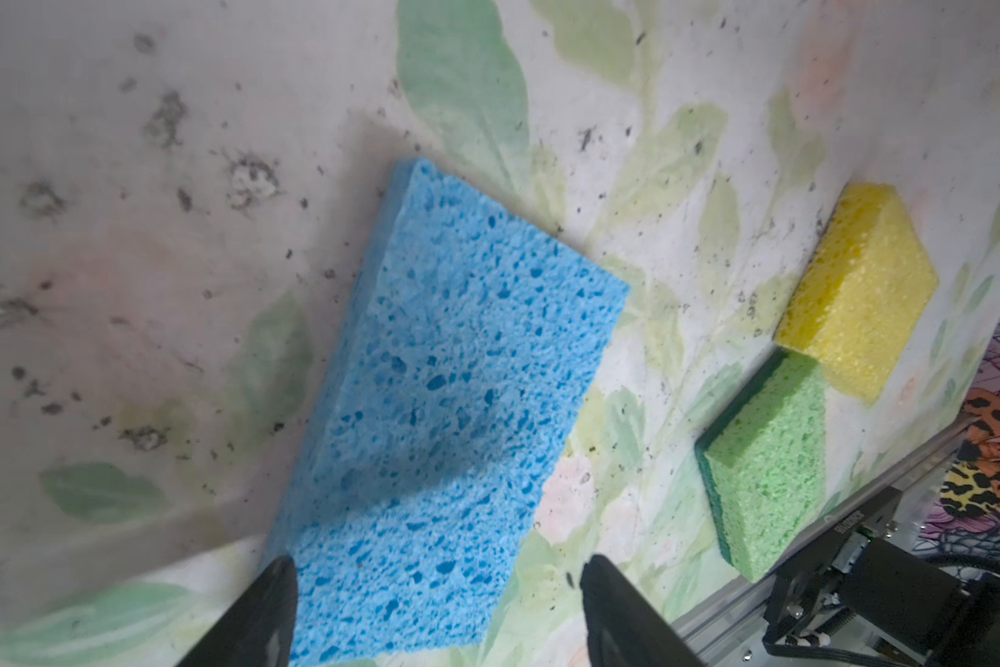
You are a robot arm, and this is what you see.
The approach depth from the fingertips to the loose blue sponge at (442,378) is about 25 mm.
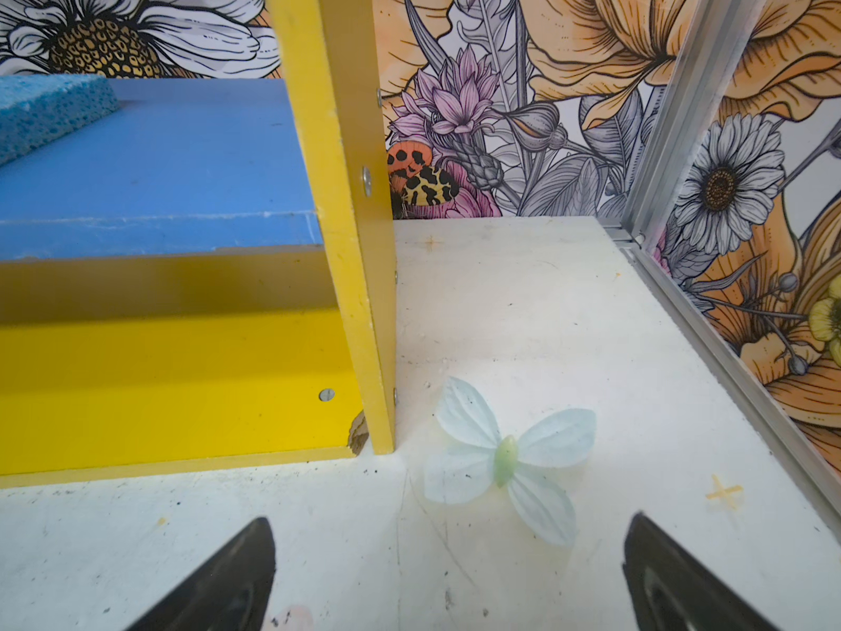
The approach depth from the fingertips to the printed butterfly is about 391 mm.
